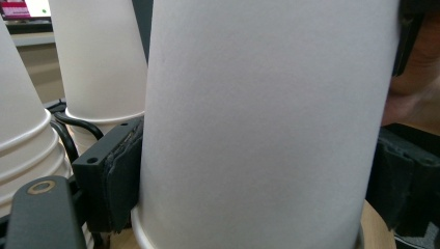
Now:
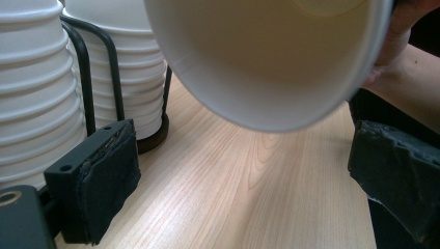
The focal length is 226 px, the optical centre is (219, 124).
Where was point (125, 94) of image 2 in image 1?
hidden
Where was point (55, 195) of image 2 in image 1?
on the gripper
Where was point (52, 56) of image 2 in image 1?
[41, 162]
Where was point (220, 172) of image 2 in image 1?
hidden
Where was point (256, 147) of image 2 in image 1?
hidden
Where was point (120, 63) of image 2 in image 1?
hidden
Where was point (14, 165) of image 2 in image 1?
out of view
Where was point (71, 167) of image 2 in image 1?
on the gripper
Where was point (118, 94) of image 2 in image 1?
hidden
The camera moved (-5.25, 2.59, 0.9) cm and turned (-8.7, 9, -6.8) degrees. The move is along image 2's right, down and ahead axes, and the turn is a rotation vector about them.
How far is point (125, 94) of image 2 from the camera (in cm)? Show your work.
Same point in image 1: hidden, so can't triangulate
Depth by eye ≈ 20.2 cm
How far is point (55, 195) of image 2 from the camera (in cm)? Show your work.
Same point in image 1: it moves with the camera, so can't triangulate
Depth by eye ≈ 6.2 cm
